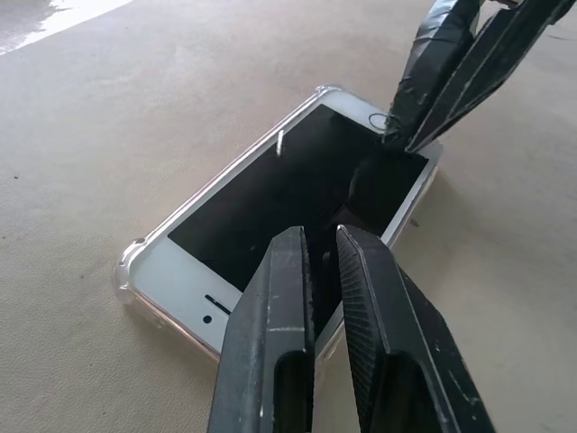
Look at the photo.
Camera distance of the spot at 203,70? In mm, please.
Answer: The estimated depth of the spot at 203,70 from the camera is 164 mm.
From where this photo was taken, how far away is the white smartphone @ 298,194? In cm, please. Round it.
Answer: The estimated depth of the white smartphone @ 298,194 from the camera is 13 cm.
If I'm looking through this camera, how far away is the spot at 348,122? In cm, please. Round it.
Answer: In this image, the depth of the spot at 348,122 is roughly 15 cm.
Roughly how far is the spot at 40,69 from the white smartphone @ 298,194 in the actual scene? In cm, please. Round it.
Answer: The direct distance between the spot at 40,69 and the white smartphone @ 298,194 works out to 12 cm.
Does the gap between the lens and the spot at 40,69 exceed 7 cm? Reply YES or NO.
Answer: YES.
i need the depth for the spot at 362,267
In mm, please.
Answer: Relative to the camera, the spot at 362,267 sits at a depth of 72 mm.
